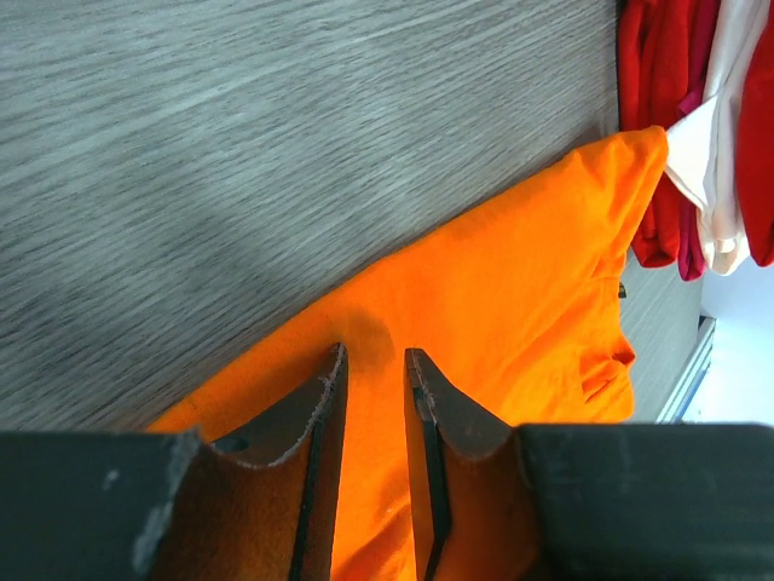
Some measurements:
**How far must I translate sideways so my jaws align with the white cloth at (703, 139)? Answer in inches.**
Right by 6.6 in

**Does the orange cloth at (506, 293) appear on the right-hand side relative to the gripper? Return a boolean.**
True

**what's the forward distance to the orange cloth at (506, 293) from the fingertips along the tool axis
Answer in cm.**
4.2 cm

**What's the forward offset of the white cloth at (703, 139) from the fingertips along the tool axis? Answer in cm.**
13.5 cm

